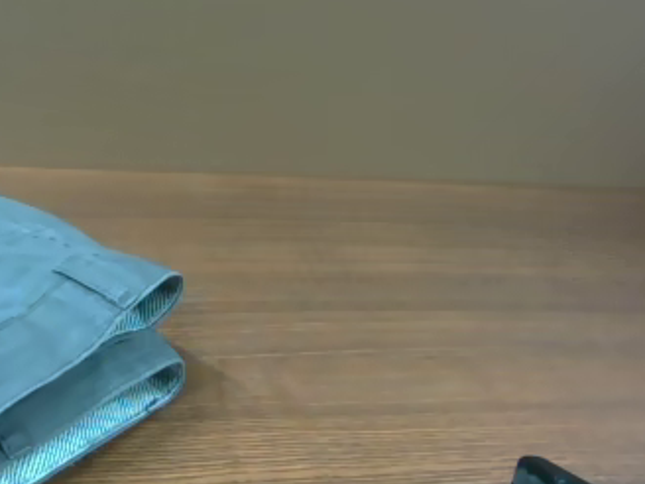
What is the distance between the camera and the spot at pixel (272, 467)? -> Approximately 0.326 meters.
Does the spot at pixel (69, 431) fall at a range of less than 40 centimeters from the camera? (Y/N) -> Y.
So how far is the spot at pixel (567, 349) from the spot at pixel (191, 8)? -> Approximately 0.396 meters.
